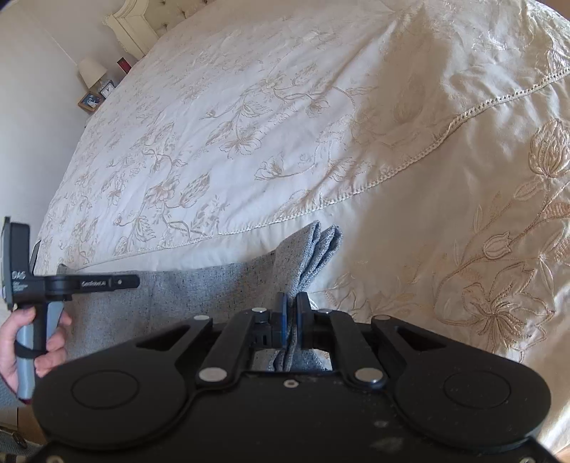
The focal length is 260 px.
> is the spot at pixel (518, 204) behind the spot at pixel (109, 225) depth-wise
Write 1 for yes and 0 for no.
0
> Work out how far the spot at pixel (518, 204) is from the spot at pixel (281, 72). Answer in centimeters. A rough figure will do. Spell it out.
Forty-eight centimetres.
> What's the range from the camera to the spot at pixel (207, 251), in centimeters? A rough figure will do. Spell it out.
Thirty-one centimetres.
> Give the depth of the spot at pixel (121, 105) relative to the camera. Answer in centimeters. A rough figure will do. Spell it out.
Eighty-seven centimetres.
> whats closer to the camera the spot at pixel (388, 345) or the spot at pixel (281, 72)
The spot at pixel (388, 345).
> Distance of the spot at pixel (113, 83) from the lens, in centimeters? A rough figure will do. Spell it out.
One hundred forty-nine centimetres.
